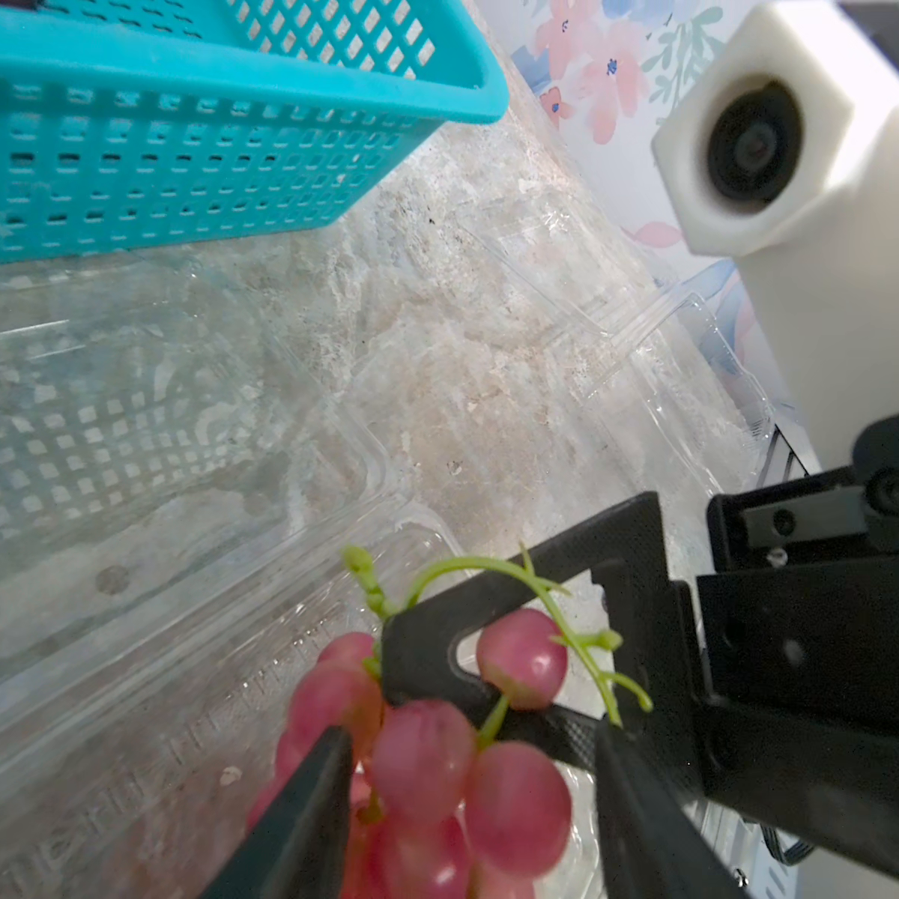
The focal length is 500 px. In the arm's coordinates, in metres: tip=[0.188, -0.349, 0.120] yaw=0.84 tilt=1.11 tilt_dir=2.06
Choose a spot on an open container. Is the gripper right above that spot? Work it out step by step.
Open container: pixel (117, 700)
Spot straight below the gripper: (295, 759)
Gap right in the picture ≈ -0.056 m
Gap up in the picture ≈ 0.014 m
Picture right, in the arm's axes = (cos(yaw), sin(yaw)) = (cos(0.84), sin(0.84)) = (0.667, 0.745)
Picture up, in the arm's axes = (-sin(yaw), cos(yaw)) = (-0.745, 0.667)
Move = gap right × picture right + gap up × picture up = -0.056 × (0.667, 0.745) + 0.014 × (-0.745, 0.667) = (-0.048, -0.032) m
New position = tip + move = (0.188, -0.349) + (-0.048, -0.032) = (0.140, -0.381) m
Length of the move = √((-0.048)² + (-0.032)²) = 0.058 m
Lined up (within 0.02 m)? 0.058 ≥ 0.02, so no
